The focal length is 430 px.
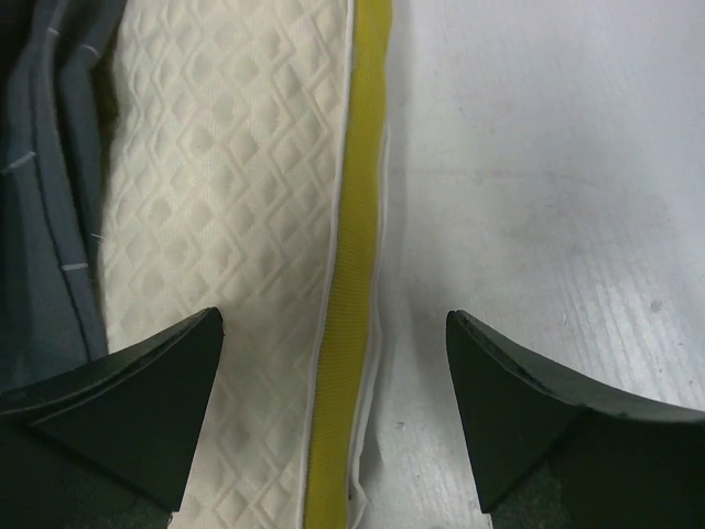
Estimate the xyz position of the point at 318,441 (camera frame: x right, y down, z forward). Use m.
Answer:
(-0.011, 0.059, 0.148)

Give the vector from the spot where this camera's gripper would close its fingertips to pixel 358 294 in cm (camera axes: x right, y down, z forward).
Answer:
(0.8, -0.8, 1.3)

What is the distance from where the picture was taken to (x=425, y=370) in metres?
0.221

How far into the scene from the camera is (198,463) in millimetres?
153

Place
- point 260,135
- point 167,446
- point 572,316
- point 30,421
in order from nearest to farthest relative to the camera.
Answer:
point 30,421 → point 167,446 → point 260,135 → point 572,316

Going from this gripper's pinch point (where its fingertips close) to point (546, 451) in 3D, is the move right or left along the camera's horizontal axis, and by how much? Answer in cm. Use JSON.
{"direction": "right", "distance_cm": 3.9}

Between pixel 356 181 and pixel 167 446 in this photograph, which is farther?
pixel 356 181

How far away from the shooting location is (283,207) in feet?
0.495

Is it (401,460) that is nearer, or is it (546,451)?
(546,451)

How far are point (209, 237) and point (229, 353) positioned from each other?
42 mm

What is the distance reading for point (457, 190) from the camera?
22.2 centimetres

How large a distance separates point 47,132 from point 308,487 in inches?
6.64

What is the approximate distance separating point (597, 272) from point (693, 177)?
5.8cm

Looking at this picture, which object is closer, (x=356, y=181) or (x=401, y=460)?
(x=356, y=181)

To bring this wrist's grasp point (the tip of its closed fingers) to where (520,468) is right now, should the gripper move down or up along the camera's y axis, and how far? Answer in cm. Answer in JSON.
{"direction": "down", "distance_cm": 2.2}

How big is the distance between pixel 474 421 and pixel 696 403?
13.7 cm

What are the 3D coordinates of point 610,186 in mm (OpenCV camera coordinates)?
(122, -39, 201)

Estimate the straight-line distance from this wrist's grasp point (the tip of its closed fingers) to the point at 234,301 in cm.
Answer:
3.6

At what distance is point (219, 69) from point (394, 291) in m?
0.131

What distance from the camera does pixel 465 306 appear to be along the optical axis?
217 mm

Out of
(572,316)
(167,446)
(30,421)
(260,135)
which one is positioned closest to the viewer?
(30,421)

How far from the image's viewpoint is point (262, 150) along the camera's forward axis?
0.154 m

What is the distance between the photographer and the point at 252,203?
6.02 inches

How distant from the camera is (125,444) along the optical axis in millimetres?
86

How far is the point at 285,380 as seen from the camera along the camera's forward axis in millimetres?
147

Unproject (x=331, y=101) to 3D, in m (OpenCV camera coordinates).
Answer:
(-0.007, -0.059, 0.153)

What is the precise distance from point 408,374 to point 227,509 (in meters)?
0.107
